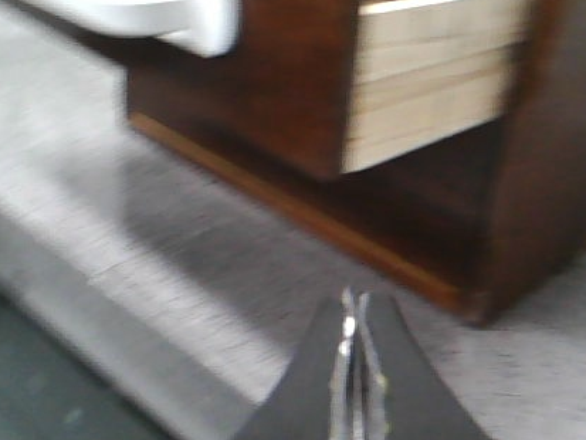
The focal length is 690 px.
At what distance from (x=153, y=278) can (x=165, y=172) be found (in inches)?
5.26

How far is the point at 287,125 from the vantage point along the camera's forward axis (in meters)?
0.257

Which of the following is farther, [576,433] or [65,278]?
[65,278]

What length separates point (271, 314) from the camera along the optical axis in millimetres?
368

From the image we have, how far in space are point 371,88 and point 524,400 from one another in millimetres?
169

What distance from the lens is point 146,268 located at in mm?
401

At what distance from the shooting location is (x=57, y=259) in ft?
1.391

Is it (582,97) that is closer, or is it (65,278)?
(582,97)

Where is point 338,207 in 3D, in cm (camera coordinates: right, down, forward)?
(2.7, -0.7, 41.4)

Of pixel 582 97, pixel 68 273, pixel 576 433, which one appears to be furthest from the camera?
pixel 68 273

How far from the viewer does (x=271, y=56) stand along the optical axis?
0.250m

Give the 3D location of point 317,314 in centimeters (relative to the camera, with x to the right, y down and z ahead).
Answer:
(0.4, 1.4, 10.5)

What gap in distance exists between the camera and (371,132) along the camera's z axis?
25.3cm

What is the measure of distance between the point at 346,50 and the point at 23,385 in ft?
1.392

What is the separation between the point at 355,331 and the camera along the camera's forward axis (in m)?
0.100

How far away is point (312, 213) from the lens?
431mm

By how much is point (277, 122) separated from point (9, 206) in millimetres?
261

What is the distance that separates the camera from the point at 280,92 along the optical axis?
0.254m

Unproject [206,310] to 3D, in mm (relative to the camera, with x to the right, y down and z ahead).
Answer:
(-44, 46, 371)

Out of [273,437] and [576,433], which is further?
[576,433]

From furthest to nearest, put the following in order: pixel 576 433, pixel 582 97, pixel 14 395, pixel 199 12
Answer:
pixel 14 395 > pixel 582 97 > pixel 576 433 > pixel 199 12

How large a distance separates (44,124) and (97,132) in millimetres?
44

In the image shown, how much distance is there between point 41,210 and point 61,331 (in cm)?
7.6
